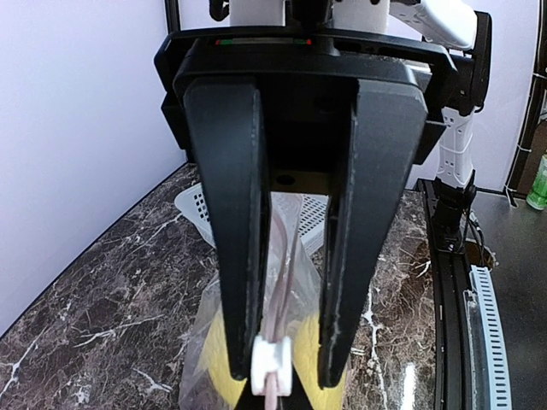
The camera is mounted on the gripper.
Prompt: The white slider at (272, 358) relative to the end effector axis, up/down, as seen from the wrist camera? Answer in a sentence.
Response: In the end effector frame, the vertical misalignment between the approach axis and the white slider at (272, 358) is 18 mm up.

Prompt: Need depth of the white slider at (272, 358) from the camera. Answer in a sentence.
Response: The camera's distance to the white slider at (272, 358) comes out to 74 mm.

